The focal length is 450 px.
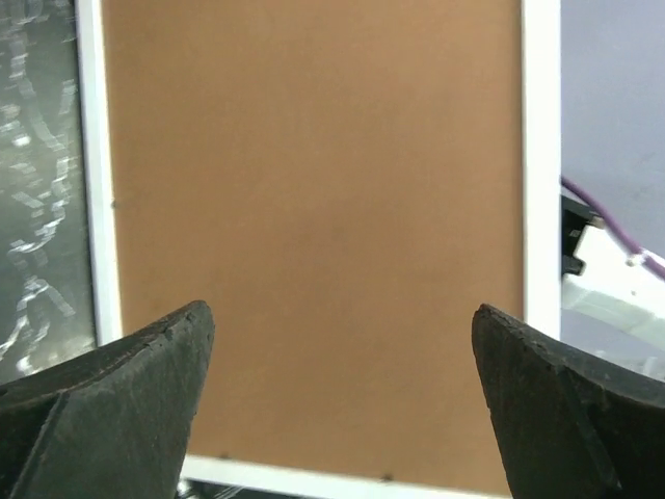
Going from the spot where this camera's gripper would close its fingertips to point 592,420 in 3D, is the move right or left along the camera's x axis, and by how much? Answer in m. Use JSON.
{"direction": "right", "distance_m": 0.041}

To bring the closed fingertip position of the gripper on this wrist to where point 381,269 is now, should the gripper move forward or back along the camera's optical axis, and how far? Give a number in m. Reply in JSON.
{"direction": "forward", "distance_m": 0.149}

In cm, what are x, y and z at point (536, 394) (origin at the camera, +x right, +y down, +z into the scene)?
(4.5, 3.2, 9.6)

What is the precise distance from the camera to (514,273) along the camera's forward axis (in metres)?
0.273

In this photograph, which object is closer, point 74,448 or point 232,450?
point 74,448

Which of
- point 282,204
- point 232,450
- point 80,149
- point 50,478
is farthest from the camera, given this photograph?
point 80,149

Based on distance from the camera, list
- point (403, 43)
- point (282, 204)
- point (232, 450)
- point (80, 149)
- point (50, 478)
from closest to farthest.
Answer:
point (50, 478)
point (403, 43)
point (282, 204)
point (232, 450)
point (80, 149)

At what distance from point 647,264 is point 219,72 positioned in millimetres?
342

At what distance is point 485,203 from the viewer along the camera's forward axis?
0.275 m

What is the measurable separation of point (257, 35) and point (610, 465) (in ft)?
1.063

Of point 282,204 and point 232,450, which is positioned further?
point 232,450

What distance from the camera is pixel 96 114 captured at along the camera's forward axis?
0.360 metres

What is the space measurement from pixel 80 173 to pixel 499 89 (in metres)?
0.322

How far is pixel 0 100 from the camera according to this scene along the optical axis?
0.335 meters

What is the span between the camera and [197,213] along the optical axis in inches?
13.40

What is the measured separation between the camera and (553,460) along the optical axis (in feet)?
0.289

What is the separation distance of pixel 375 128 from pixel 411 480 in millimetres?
237

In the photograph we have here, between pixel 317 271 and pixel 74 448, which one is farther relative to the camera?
pixel 317 271

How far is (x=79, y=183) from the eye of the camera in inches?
14.45

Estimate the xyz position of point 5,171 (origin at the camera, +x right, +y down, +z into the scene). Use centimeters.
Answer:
(-24.2, -5.8, 33.8)

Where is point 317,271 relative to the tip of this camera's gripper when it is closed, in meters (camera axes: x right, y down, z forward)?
(-0.013, -0.004, 0.163)

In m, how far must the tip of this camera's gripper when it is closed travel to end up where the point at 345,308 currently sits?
0.160

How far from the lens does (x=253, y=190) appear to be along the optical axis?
0.325 m

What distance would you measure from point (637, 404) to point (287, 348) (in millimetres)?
275

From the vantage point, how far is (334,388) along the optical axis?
12.32 inches

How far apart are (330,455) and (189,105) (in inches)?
10.81

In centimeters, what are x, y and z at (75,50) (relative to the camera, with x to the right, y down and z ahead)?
(-20.5, -15.8, 36.3)
